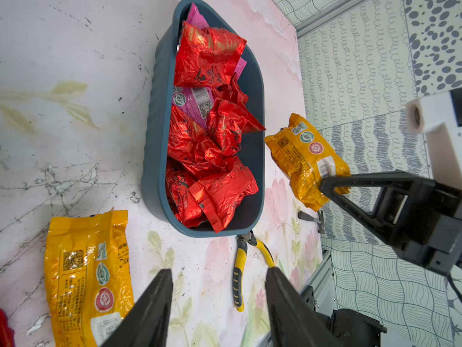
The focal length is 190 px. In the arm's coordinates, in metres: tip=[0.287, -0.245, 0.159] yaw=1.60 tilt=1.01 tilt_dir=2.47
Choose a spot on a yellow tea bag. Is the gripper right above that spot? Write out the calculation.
Yellow tea bag: pixel (87, 270)
Where the gripper would land: (116, 249)
Offset right in the image ≈ -0.029 m
Offset up in the image ≈ -0.009 m
Image right, in the arm's axes = (cos(yaw), sin(yaw)) = (cos(1.60), sin(1.60)) = (-0.029, 1.000)
Image up, in the arm's axes = (-sin(yaw), cos(yaw)) = (-1.000, -0.029)
Move = offset right · image right + offset up · image up = -0.029 · (-0.029, 1.000) + (-0.009) · (-1.000, -0.029) = (0.010, -0.029) m
New position = tip + move = (0.287, -0.245) + (0.010, -0.029) = (0.297, -0.274) m
Distance to move = √(0.010² + (-0.029)²) = 0.031 m
Lined up (within 0.02 m)? 0.031 ≥ 0.02, so no
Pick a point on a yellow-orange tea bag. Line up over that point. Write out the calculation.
Yellow-orange tea bag: pixel (302, 162)
Where the gripper would land: (116, 249)
Offset right in the image ≈ 0.160 m
Offset up in the image ≈ 0.088 m
Image right, in the arm's axes = (cos(yaw), sin(yaw)) = (cos(1.60), sin(1.60)) = (-0.029, 1.000)
Image up, in the arm's axes = (-sin(yaw), cos(yaw)) = (-1.000, -0.029)
Move = offset right · image right + offset up · image up = 0.160 · (-0.029, 1.000) + 0.088 · (-1.000, -0.029) = (-0.093, 0.157) m
New position = tip + move = (0.287, -0.245) + (-0.093, 0.157) = (0.194, -0.088) m
Distance to move = √((-0.093)² + 0.157²) = 0.182 m
Already lined up (within 0.02 m)? 0.182 ≥ 0.02, so no
